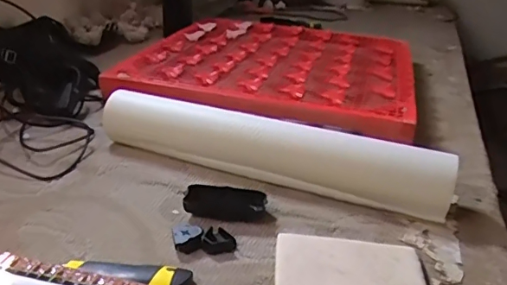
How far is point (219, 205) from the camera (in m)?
0.668
